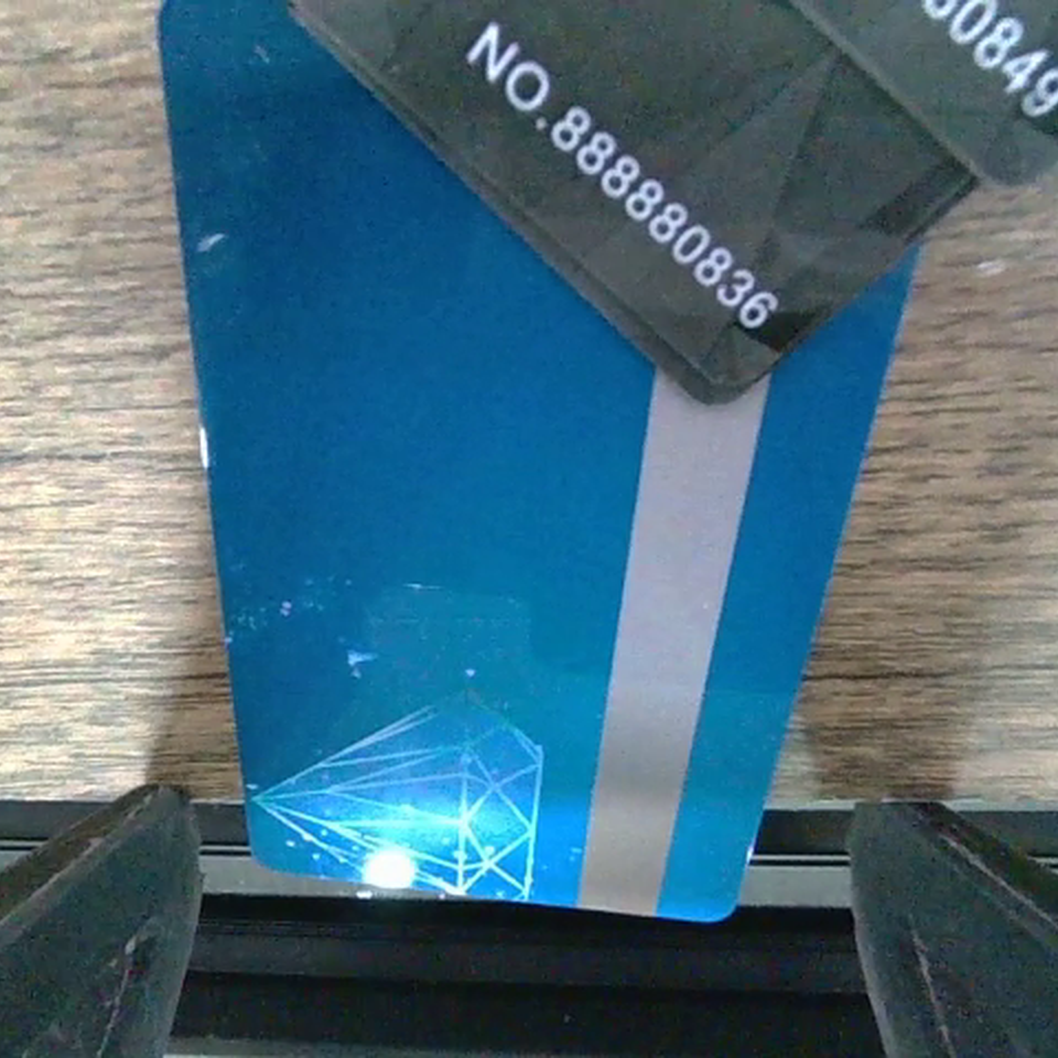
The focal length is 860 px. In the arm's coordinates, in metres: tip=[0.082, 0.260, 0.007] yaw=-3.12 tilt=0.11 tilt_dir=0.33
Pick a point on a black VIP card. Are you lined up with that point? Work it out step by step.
Black VIP card: at (699, 159)
Spot straight below the gripper: (525, 839)
Error right in the picture ~ 0.012 m
Error up in the picture ~ 0.070 m
Picture right, in the arm's axes = (cos(yaw), sin(yaw)) = (cos(-3.12), sin(-3.12)) = (-1.000, -0.022)
Picture up, in the arm's axes = (-sin(yaw), cos(yaw)) = (0.022, -1.000)
Move = error right * picture right + error up * picture up = 0.012 * (-1.000, -0.022) + 0.070 * (0.022, -1.000) = (-0.010, -0.070) m
Target = tip + move = (0.082, 0.260) + (-0.010, -0.070) = (0.072, 0.190) m
Distance to move = sqrt((-0.010)**2 + (-0.070)**2) = 0.071 m
Lined up (within 0.02 m)? 0.071 >= 0.02, so no
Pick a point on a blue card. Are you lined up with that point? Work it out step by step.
Blue card: at (523, 574)
Spot straight below the gripper: (525, 839)
Error right in the picture ~ 0.000 m
Error up in the picture ~ 0.036 m
Picture right, in the arm's axes = (cos(yaw), sin(yaw)) = (cos(-3.12), sin(-3.12)) = (-1.000, -0.022)
Picture up, in the arm's axes = (-sin(yaw), cos(yaw)) = (0.022, -1.000)
Move = error right * picture right + error up * picture up = 0.000 * (-1.000, -0.022) + 0.036 * (0.022, -1.000) = (0.001, -0.036) m
Target = tip + move = (0.082, 0.260) + (0.001, -0.036) = (0.083, 0.224) m
Distance to move = sqrt(0.001**2 + (-0.036)**2) = 0.036 m
Lined up (within 0.02 m)? 0.036 >= 0.02, so no
